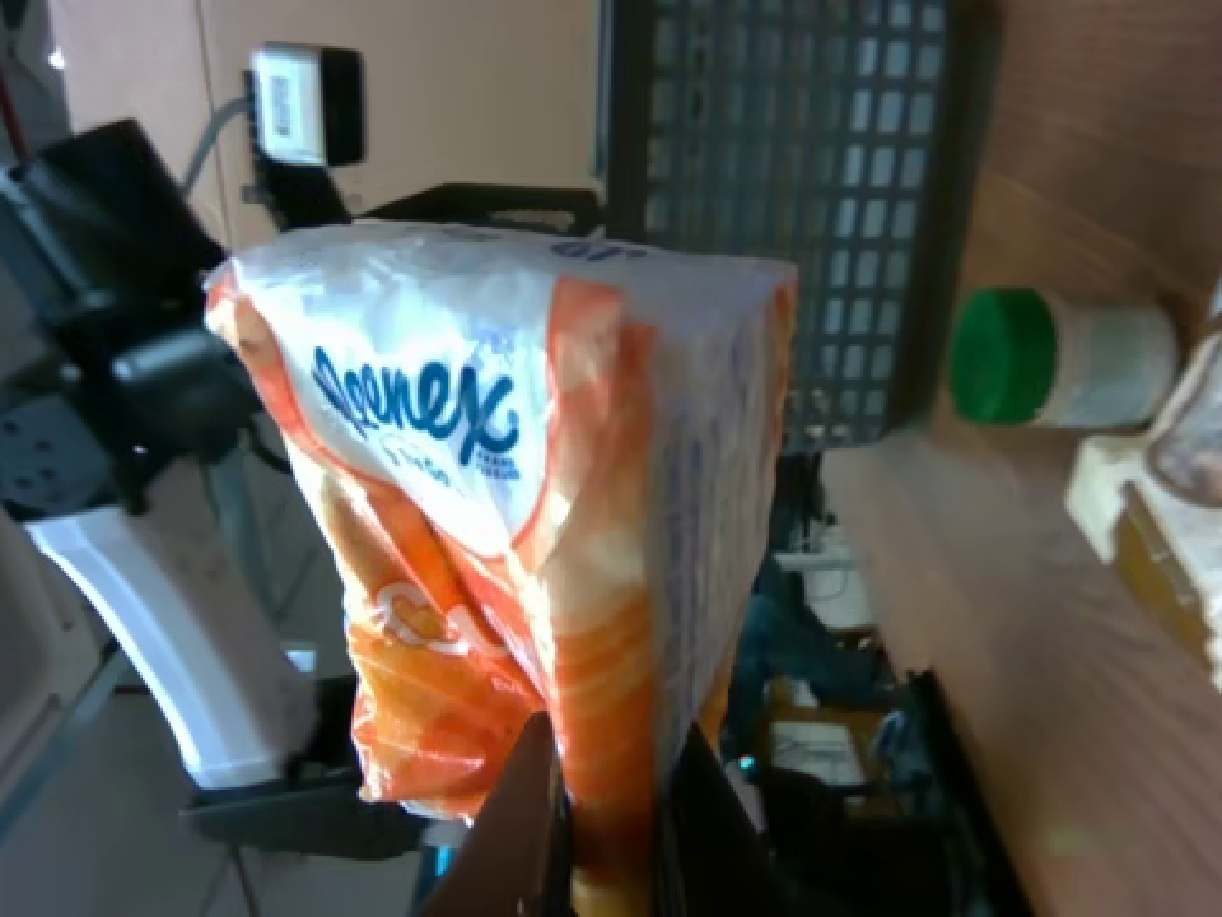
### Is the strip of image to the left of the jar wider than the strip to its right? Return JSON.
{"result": "yes"}

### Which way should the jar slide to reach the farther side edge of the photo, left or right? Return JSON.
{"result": "left"}

